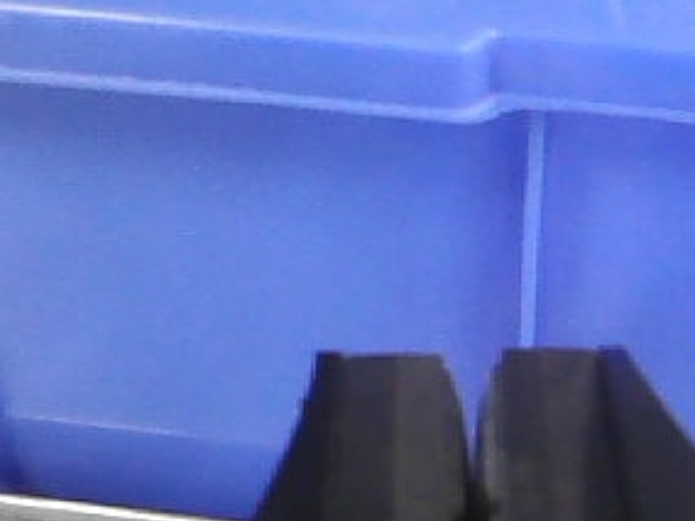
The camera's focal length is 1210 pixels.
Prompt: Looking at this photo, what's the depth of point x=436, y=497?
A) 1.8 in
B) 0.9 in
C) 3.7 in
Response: C

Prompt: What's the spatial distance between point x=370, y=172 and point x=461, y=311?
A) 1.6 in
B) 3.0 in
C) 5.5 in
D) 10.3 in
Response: A

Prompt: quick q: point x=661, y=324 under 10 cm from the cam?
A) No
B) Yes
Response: A

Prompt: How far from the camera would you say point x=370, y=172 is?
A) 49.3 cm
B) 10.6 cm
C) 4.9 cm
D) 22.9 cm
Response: D

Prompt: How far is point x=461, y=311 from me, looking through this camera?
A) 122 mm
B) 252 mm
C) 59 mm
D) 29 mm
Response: B

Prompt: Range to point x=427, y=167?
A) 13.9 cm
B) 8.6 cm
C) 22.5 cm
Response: C

